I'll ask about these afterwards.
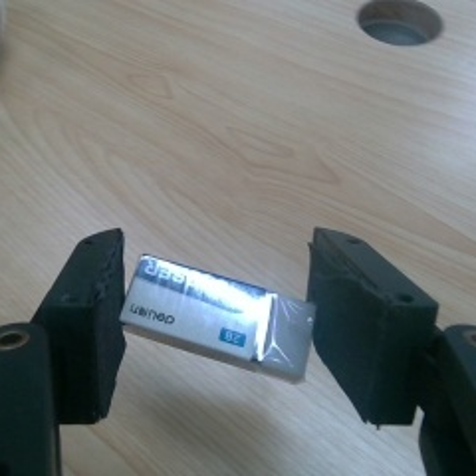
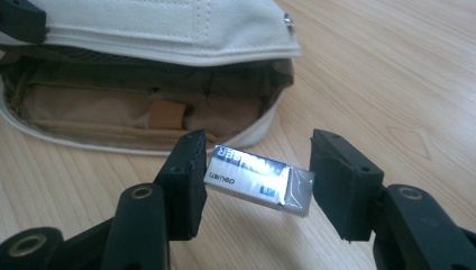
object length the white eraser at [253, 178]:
1.4 inches
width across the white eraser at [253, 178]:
0.6 inches
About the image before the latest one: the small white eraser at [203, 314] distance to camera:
3.2 inches
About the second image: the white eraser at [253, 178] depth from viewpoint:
3.2 inches
